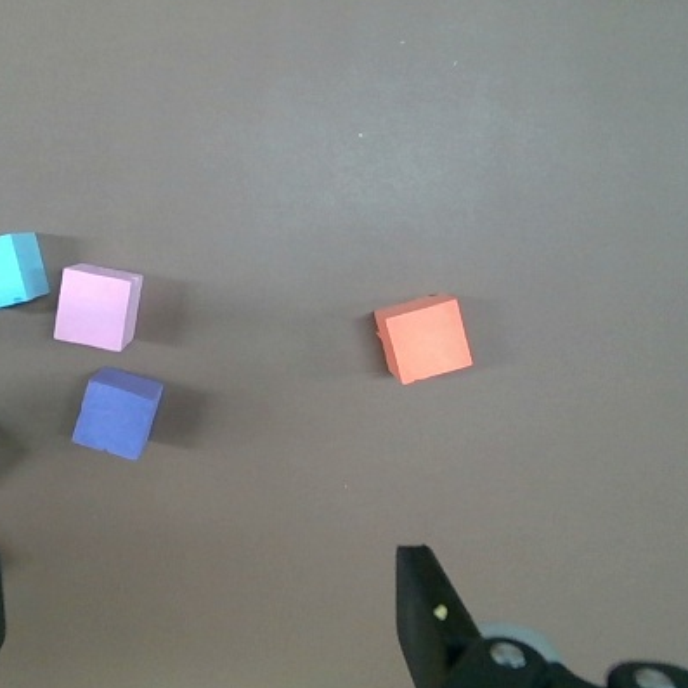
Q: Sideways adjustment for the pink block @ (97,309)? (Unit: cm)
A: Estimate: 11.0 centimeters left.
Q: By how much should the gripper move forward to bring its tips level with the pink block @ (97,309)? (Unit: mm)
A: The pink block @ (97,309) is 410 millimeters ahead.
